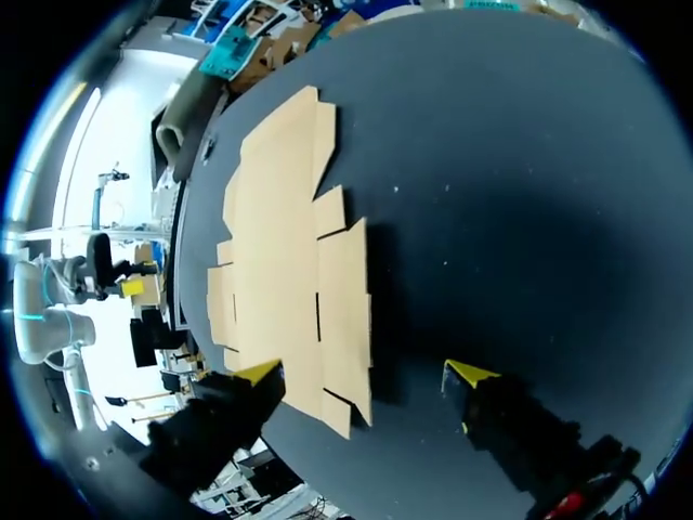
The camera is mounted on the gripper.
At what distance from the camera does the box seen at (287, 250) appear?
22.3 cm
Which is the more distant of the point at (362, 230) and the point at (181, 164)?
the point at (181, 164)
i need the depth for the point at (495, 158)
11.6 cm
